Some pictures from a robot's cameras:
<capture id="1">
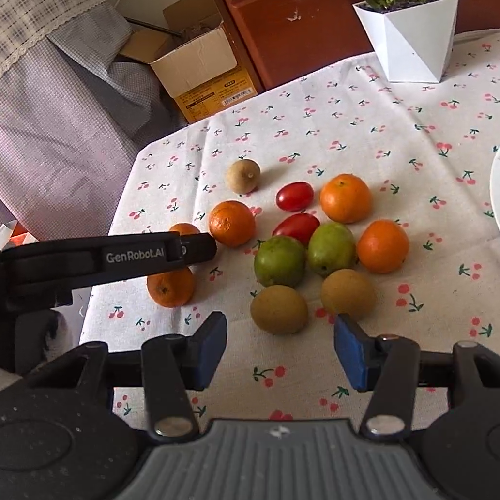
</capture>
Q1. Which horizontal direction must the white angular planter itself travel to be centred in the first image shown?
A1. left

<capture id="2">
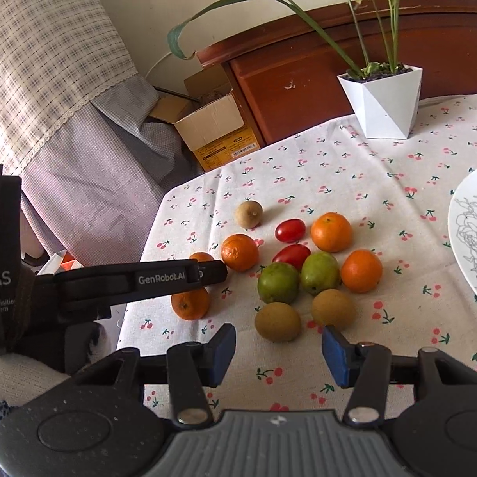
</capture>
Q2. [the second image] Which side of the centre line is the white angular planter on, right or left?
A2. right

